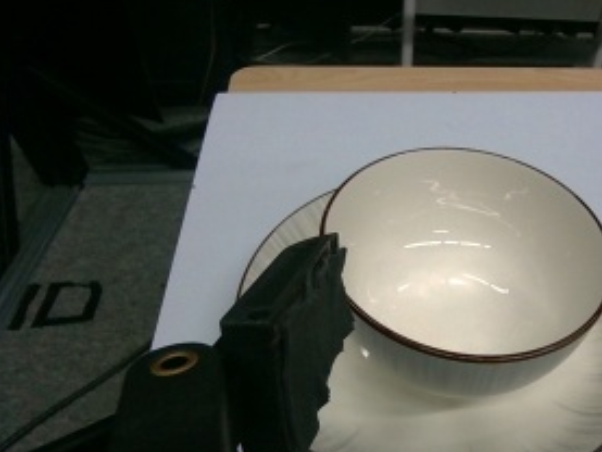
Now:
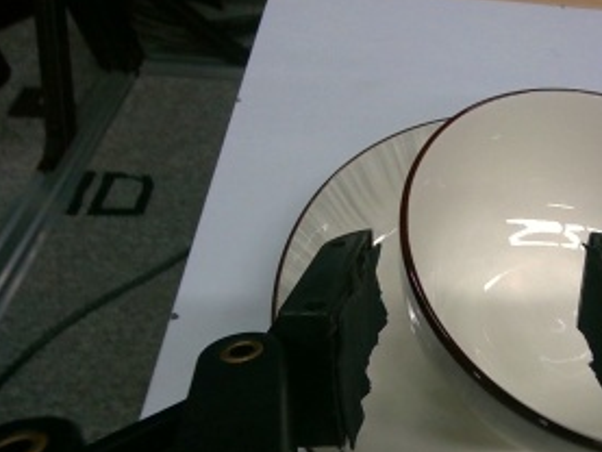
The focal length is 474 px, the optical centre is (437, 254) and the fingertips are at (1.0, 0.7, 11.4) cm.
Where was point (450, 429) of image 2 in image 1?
[401, 407]
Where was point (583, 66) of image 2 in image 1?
[472, 133]
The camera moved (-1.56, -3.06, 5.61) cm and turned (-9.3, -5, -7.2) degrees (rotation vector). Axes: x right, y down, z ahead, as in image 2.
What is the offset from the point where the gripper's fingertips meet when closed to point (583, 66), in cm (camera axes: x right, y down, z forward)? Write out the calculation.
In image 1: (472, 133)
Lens distortion: small
Corrected for the turn = (472, 133) rotated by (9.3, 5, 7.2) degrees = (538, 53)
Shift in x = 538 - 583 = -45 px
Pixels from centre = 538 - 437 = 101 px
Depth = (focal length * move right - pixels from centre * move ahead) / shift = (474 * (-1.56) - 101 * 5.61) / (-45) = (-739.44 - 566.61) / (-45) = -1306.05 / (-45) = 29.0 cm
Right of the camera ≈ 9.1 cm
Down from the camera ≈ -11.7 cm
Offset = (right, down, depth) - fingertips = (9.1, -11.7, 29.0) - (1.0, 0.7, 11.4) = (8.1, -12.4, 17.6) cm
If I closed now, would that point be between the fingertips? no
